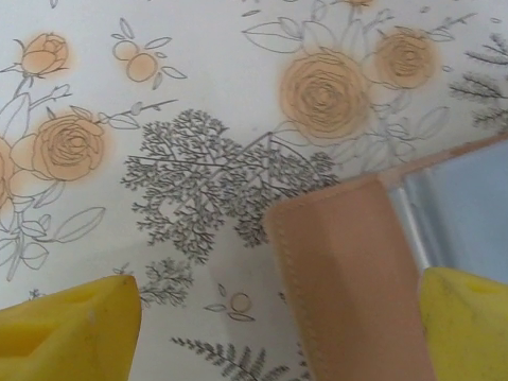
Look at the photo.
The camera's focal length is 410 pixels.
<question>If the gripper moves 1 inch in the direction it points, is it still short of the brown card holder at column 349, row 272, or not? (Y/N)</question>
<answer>Y</answer>
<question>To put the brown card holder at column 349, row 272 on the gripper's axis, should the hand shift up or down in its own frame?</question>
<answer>down</answer>
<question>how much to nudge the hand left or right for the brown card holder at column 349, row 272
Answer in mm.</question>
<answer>29 millimeters to the right</answer>
